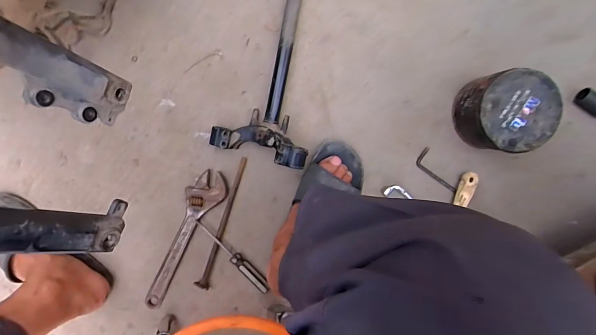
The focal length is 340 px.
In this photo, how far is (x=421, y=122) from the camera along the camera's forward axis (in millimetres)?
609

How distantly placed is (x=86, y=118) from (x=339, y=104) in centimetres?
38.9

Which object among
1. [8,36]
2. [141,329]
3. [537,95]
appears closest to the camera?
[8,36]

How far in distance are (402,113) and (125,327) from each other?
0.660m

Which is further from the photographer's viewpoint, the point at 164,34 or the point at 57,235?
the point at 164,34

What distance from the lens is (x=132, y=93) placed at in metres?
0.614

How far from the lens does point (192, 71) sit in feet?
1.999

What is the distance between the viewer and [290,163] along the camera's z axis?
53.5 centimetres

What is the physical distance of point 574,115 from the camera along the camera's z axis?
1.915ft

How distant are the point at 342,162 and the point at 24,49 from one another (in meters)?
0.453

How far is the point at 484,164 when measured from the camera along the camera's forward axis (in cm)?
57.9

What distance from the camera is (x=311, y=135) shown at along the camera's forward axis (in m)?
0.599

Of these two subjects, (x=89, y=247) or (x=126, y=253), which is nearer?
(x=89, y=247)

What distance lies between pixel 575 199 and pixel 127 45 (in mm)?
859

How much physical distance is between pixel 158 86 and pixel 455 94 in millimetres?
524

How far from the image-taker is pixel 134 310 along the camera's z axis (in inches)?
25.75

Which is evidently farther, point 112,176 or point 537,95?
point 112,176

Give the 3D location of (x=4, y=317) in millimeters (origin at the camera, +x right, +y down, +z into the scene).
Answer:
(-411, 210, 481)

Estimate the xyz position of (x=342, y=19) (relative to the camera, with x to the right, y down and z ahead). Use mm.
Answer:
(76, -254, 589)

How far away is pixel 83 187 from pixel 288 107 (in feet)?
1.336

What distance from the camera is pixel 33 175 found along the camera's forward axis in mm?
632

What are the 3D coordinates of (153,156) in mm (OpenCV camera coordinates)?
(-262, -19, 623)

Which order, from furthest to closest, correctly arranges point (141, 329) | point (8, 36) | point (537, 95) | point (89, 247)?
point (141, 329) > point (537, 95) > point (89, 247) > point (8, 36)
